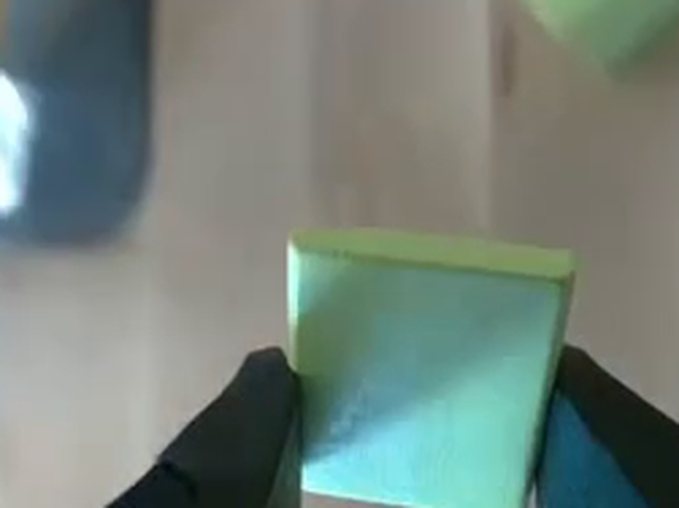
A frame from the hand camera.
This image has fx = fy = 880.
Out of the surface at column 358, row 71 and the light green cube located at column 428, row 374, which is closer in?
The light green cube located at column 428, row 374.
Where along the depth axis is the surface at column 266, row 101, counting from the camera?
0.211 m.
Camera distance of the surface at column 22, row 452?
0.244 m.
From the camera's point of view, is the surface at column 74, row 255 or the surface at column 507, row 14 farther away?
The surface at column 74, row 255.
